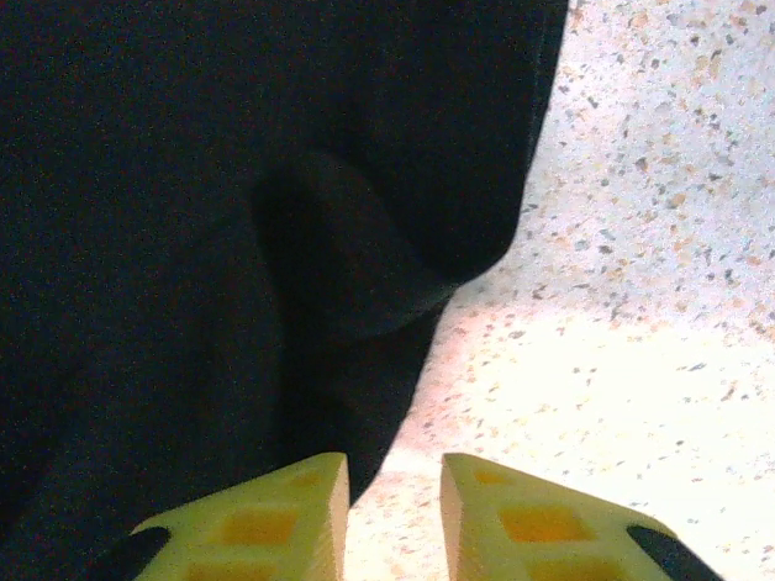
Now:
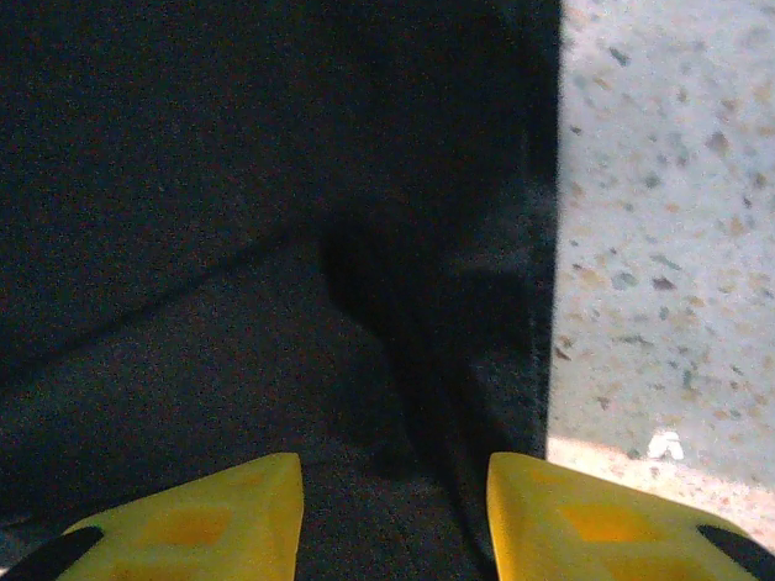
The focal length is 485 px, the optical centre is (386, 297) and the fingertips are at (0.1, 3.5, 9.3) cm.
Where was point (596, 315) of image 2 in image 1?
[562, 268]
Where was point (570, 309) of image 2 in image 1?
[546, 262]
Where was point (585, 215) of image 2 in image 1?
[563, 199]
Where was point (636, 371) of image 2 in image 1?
[582, 309]
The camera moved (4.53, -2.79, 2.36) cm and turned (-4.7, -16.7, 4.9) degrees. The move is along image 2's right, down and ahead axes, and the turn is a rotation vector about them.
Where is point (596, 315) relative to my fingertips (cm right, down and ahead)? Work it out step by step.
In image 1: (562, 268)
Lens distortion: small
Without the rotation = (562, 268) rotated by (4.7, 16.7, -4.9) degrees = (744, 194)
Shift in x = 744 - 596 = 148 px
Pixels from centre = 744 - 386 = 358 px
Depth = (focal length * move right - pixels from centre * move ahead) / shift = (485 * 4.53 - 358 * 2.36) / 148 = (2197.05 - 844.88) / 148 = 1352.17 / 148 = 9.1 cm
Right of the camera = (x - centre x) * depth / focal length = (596 - 386) * 9.1 / 485 = 3.9 cm
Down from the camera = (y - centre y) * depth / focal length = (315 - 297) * 9.1 / 485 = 0.3 cm
From the fingertips = (right, down, depth) - fingertips = (3.9, 0.3, 9.1) - (0.1, 3.5, 9.3) = (3.8, -3.2, -0.2) cm
Between the fingers? no
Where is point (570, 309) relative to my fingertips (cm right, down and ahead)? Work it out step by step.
In image 1: (546, 262)
Lens distortion: small
Without the rotation = (546, 262) rotated by (4.7, 16.7, -4.9) degrees = (722, 190)
Shift in x = 722 - 570 = 152 px
Pixels from centre = 722 - 386 = 336 px
Depth = (focal length * move right - pixels from centre * move ahead) / shift = (485 * 4.53 - 336 * 2.36) / 152 = (2197.05 - 792.96) / 152 = 1404.09 / 152 = 9.2 cm
Right of the camera = (x - centre x) * depth / focal length = (570 - 386) * 9.2 / 485 = 3.5 cm
Down from the camera = (y - centre y) * depth / focal length = (309 - 297) * 9.2 / 485 = 0.2 cm
From the fingertips = (right, down, depth) - fingertips = (3.5, 0.2, 9.2) - (0.1, 3.5, 9.3) = (3.4, -3.3, -0.1) cm
Between the fingers? no
